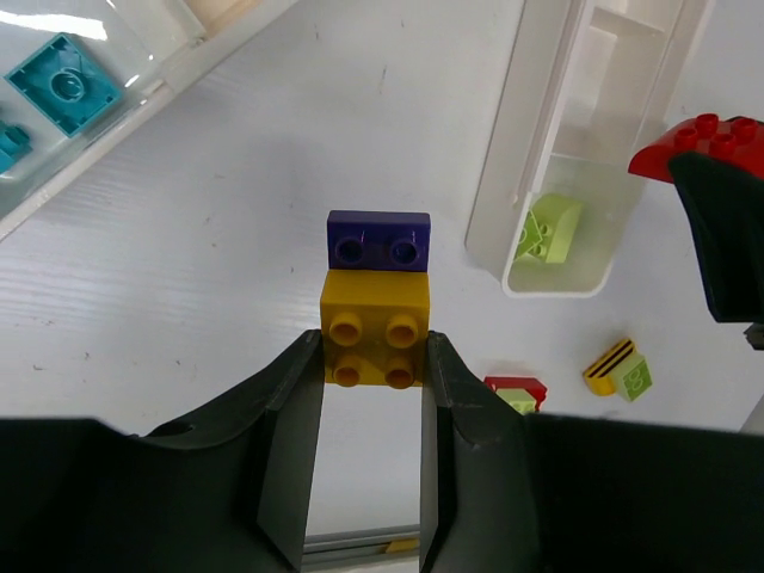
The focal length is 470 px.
### To have a horizontal scan of the image reach the yellow brick near column 375, row 310 only after the lime green brick near column 633, row 381, should it begin at the left or right edge?
A. right B. left
A. right

### If this shot were displayed unmirrored, unlike a selfie preview, is the lime green brick near column 633, row 381 on the left or right of the yellow brick near column 375, row 310?
A. left B. right
B. right

### First claim: the yellow brick near column 375, row 310 is nearer the camera than the lime green brick near column 633, row 381. Second claim: the lime green brick near column 633, row 381 is nearer the camera than the yellow brick near column 375, row 310. Which is false, the second claim or the first claim?
A. the first claim B. the second claim
B. the second claim

